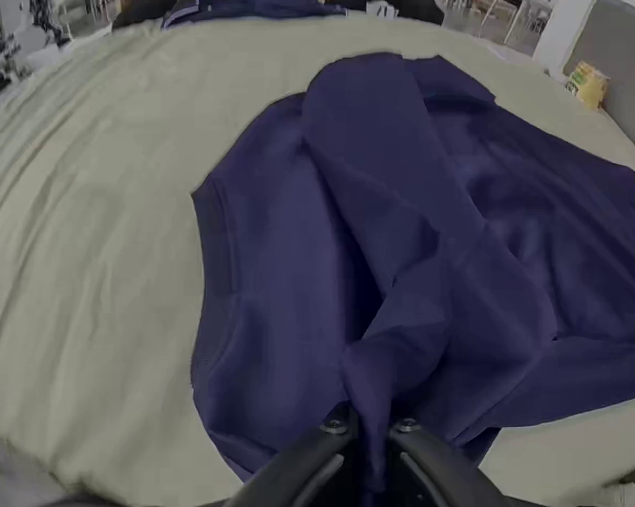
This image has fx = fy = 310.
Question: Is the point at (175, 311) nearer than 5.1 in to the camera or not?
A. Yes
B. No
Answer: B. No

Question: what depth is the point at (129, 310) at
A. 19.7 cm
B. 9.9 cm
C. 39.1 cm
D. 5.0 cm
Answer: A. 19.7 cm

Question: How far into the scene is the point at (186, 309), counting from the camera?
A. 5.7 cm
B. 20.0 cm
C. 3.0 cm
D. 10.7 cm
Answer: B. 20.0 cm

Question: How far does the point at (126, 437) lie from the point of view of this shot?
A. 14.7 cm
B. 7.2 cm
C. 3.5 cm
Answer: A. 14.7 cm

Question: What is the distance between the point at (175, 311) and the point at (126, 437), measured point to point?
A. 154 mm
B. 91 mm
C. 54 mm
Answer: B. 91 mm

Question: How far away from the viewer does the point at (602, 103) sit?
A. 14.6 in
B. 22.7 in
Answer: B. 22.7 in

